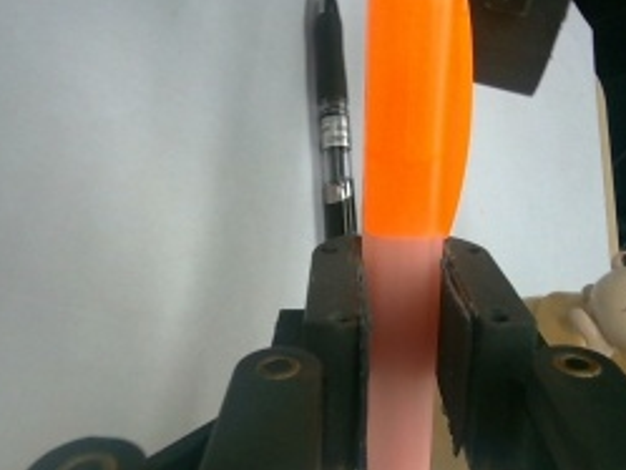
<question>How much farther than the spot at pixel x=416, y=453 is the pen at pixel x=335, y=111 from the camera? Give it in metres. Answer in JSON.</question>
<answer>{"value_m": 0.122}</answer>
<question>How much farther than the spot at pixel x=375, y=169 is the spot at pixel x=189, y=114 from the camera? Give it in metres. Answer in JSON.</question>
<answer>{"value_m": 0.094}</answer>
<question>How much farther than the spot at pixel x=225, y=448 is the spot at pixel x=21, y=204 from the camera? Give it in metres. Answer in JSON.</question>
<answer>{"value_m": 0.082}</answer>
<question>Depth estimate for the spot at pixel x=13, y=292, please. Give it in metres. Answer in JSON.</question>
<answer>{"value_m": 0.133}</answer>
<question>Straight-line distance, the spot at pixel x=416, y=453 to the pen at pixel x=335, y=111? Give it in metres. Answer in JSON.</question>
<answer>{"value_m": 0.150}</answer>
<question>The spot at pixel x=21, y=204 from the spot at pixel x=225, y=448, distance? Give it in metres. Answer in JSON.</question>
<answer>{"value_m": 0.107}</answer>
